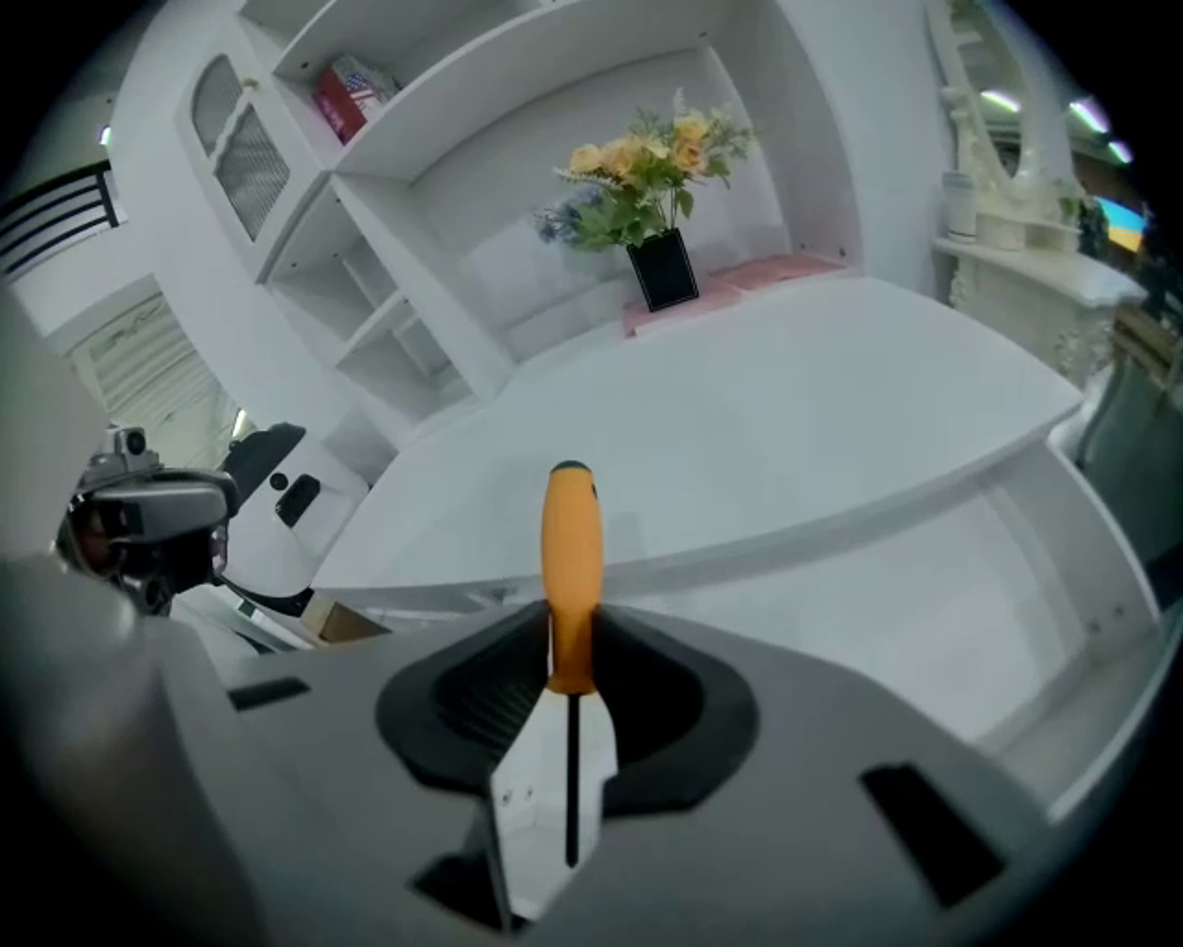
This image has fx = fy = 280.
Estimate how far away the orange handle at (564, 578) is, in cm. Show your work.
Actual span ≈ 2.5 cm
Edge pixels: (544, 578), (601, 578)
Apparent span = 601 - 544 = 57 px
Depth = focal length * actual span / apparent span = 280 * 2.5 / 57 = 12.3 cm
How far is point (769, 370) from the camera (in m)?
0.224
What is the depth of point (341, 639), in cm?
43.6
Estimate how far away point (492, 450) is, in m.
0.361
